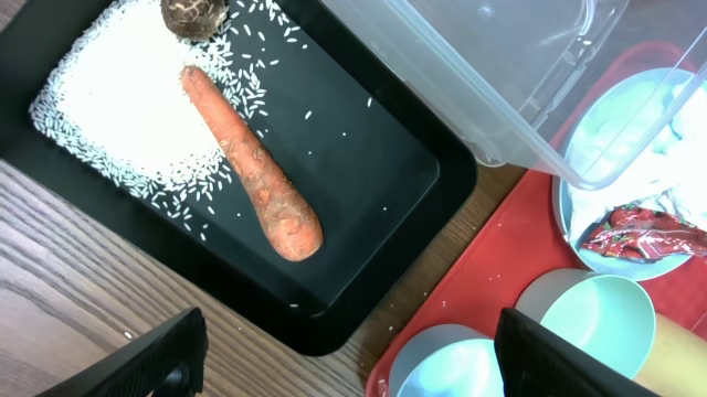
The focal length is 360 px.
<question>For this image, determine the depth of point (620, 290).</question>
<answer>0.306 m</answer>
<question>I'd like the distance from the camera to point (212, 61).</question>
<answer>0.242 m</answer>
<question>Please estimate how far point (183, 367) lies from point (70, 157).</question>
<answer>0.218 m</answer>
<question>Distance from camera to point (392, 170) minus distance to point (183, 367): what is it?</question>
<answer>0.199 m</answer>
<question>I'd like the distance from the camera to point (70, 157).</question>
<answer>0.232 m</answer>
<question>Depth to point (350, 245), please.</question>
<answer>0.286 m</answer>
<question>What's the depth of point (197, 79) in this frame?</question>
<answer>0.225 m</answer>
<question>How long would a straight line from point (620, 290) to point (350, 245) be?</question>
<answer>0.237 m</answer>
